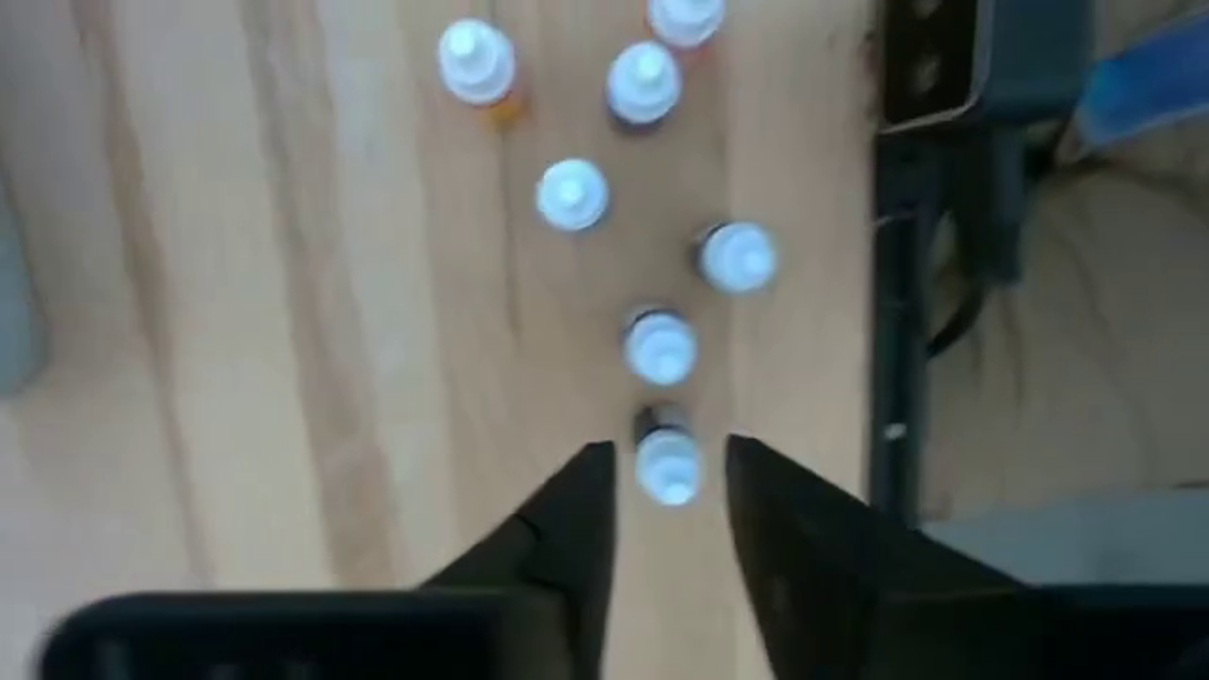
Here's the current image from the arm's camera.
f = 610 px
1. From the white-capped bottle located at (476, 53), how far is the small white cap located at (573, 187)?
1.5 inches
2. For my lab report, what is the width of the small white cap located at (573, 187)?
0.7 inches
3. Looking at this photo, what's the depth of the small white cap located at (573, 187)?
5.7 inches
